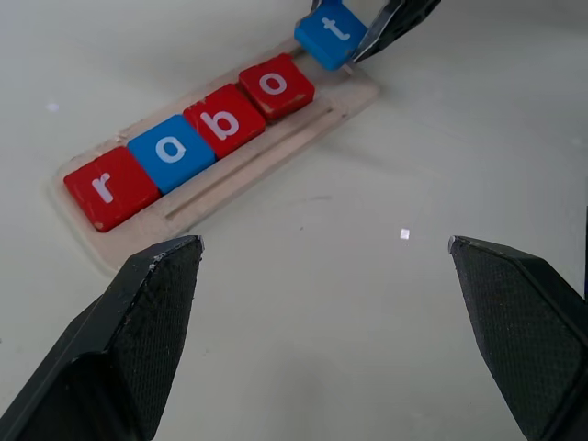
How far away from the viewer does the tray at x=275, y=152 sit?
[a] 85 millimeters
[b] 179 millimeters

[b]

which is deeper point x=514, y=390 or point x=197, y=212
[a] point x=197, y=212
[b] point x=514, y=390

[a]

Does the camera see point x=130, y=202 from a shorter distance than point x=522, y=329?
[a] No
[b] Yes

[a]

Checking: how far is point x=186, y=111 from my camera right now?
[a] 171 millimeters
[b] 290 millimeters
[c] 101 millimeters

[a]

